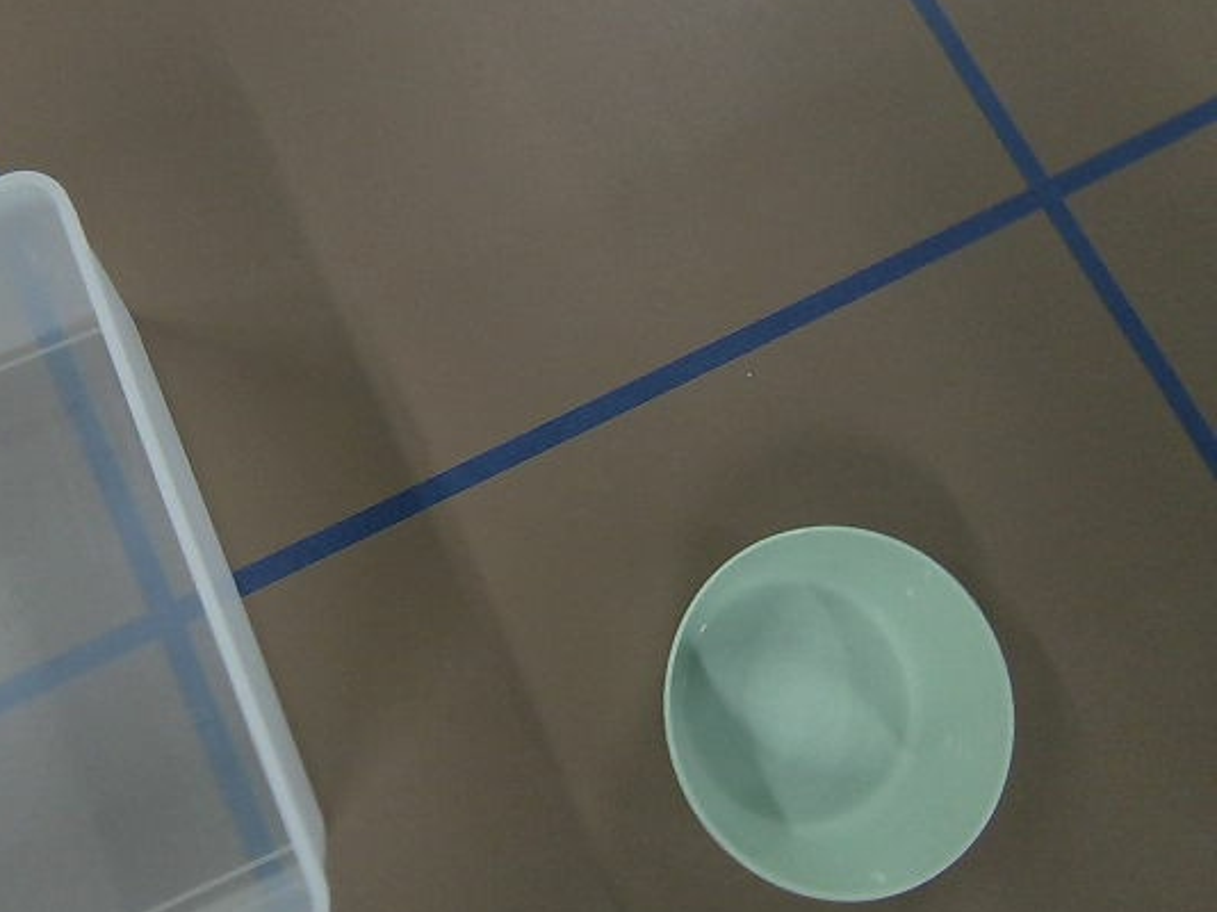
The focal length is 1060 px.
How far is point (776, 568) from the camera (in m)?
0.399
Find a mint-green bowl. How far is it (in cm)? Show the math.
Position in the image: (839, 703)
Edge pixels: (666, 713), (1013, 713)
Size in pixels = 1013 - 666 = 347 px
Real size ≈ 11.9 cm
Distance = focal length * real size / size in pixels = 1060 * 11.9 / 347 = 36.4 cm
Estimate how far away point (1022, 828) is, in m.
0.388
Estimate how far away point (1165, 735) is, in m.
0.399
